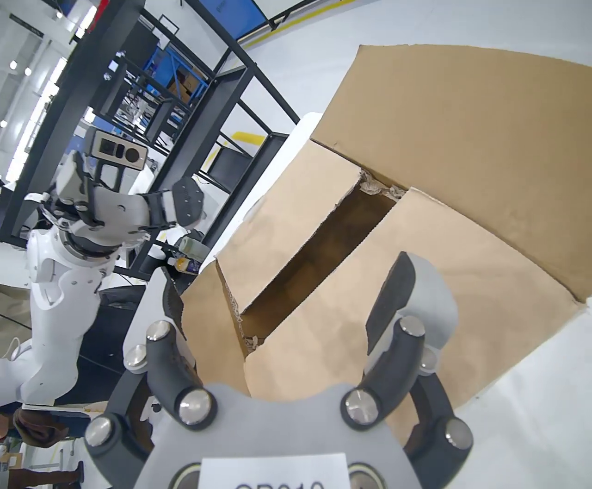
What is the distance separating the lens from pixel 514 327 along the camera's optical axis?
12.0 cm

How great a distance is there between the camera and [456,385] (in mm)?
130

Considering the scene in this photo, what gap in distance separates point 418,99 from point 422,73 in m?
0.029

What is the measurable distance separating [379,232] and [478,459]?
25.7cm

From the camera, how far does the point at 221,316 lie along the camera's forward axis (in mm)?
293

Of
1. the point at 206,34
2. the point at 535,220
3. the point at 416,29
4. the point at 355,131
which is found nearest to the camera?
the point at 535,220

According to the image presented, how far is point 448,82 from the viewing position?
0.589 ft

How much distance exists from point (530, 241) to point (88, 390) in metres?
1.098

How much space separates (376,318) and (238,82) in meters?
0.807

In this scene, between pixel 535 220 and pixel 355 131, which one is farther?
pixel 355 131

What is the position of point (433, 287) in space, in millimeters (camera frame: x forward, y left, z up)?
(80, -52, -17)

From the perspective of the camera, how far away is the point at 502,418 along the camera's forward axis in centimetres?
20.5

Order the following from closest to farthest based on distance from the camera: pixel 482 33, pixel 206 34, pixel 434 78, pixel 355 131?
1. pixel 434 78
2. pixel 355 131
3. pixel 482 33
4. pixel 206 34

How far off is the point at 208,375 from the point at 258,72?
78.8 cm

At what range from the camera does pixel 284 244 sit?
26.8cm

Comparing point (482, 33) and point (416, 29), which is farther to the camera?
point (416, 29)

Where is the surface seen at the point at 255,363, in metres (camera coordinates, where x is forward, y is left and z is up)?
(0.229, 0.035, -0.124)

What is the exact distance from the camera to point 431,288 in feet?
0.261

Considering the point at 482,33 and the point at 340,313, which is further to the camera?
the point at 482,33

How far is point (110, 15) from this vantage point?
44.2 cm

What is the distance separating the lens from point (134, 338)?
8.1 centimetres

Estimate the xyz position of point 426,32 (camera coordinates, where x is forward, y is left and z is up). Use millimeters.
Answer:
(1277, -852, 1315)

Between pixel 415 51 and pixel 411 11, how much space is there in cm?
203.1
